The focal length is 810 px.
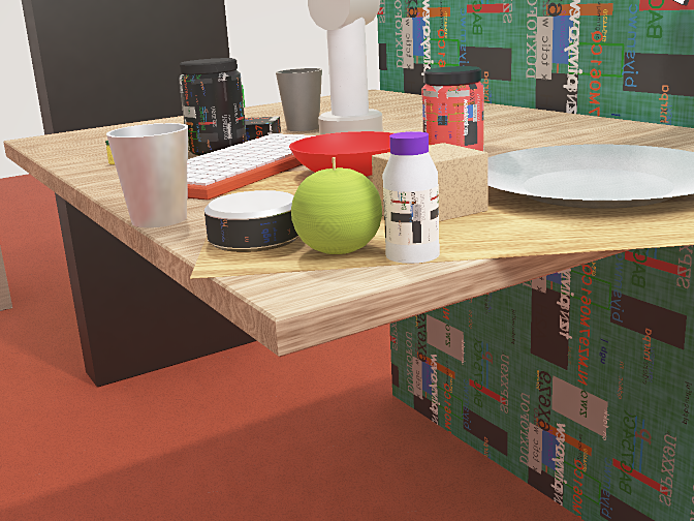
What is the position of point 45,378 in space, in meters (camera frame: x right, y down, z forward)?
(-0.820, 0.322, 2.178)

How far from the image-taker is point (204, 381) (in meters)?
2.112

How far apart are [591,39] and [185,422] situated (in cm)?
124.2

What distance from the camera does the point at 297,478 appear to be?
1674mm

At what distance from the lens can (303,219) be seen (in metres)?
0.644

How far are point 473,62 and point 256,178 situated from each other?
692 millimetres

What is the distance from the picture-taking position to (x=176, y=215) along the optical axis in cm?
78.9

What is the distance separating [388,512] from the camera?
1.552 m

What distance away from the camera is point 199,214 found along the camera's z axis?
0.822 metres

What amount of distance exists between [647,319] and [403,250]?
2.540 ft

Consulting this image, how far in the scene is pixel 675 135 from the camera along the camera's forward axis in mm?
1065

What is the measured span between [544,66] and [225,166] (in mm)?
642

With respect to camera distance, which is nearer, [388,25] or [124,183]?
[124,183]

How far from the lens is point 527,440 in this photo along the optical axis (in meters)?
1.591

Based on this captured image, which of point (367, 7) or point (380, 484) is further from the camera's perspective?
point (380, 484)

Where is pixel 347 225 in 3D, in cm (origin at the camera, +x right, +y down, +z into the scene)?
(0.0, -2.7, 63.6)
